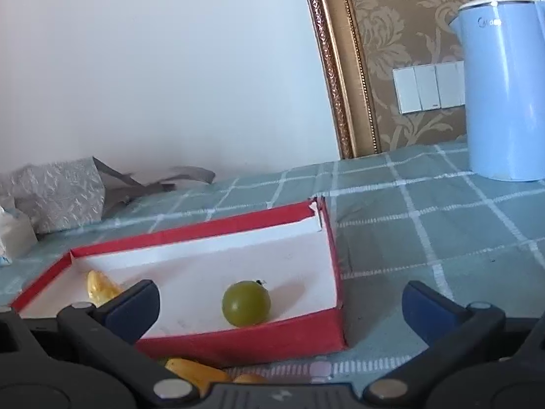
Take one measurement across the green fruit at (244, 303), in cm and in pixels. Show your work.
Actual size ≈ 3.5 cm
Edge pixels: (221, 303), (270, 303)
Size in the image = 270 − 221 = 49 px
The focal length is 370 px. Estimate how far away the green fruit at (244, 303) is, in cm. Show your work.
Depth = focal length × actual size ÷ size in the image = 370 × 3.5 ÷ 49 = 26.4 cm
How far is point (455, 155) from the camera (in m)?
0.54
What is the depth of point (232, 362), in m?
0.22
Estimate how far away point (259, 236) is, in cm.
39.0
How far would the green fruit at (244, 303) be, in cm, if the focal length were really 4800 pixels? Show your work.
Depth = focal length × actual size ÷ size in the image = 4800 × 3.5 ÷ 49 = 342.9 cm
